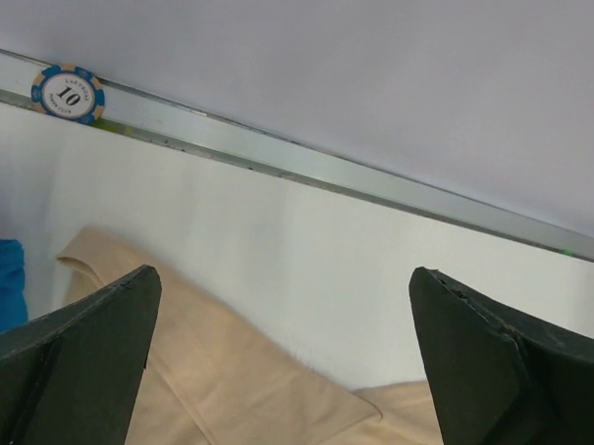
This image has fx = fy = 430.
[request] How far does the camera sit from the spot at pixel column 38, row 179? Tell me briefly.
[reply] Around 23.0 centimetres.
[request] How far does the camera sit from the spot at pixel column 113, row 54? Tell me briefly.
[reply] Around 22.6 centimetres.
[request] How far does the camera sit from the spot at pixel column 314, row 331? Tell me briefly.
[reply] Around 27.8 centimetres.
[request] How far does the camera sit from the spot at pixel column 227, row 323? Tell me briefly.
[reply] Around 25.5 centimetres.
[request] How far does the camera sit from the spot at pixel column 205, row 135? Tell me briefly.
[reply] Around 26.9 centimetres.
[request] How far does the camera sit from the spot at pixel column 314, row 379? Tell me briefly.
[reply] Around 27.2 centimetres.
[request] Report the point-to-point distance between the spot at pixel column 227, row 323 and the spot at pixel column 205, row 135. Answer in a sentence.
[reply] That's roughly 11.8 centimetres.
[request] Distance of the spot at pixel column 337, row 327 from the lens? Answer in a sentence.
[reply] It's about 28.4 centimetres away.
